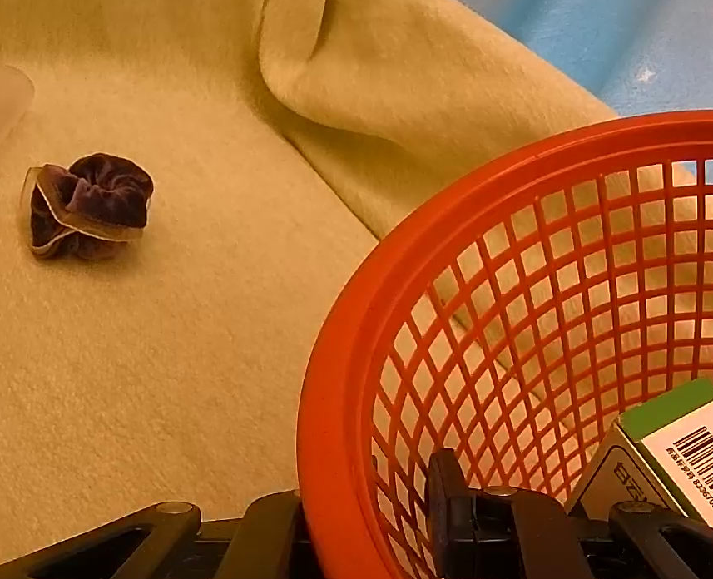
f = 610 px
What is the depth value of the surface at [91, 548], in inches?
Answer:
Approx. 2.8 in
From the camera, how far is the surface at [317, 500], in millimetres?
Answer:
Approx. 88 mm
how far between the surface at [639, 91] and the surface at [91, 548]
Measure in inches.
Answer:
Approx. 27.7 in
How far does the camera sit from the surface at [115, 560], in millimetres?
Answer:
Approx. 73 mm
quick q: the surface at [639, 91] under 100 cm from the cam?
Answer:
Yes
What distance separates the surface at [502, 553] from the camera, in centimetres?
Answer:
Approx. 8.1 cm
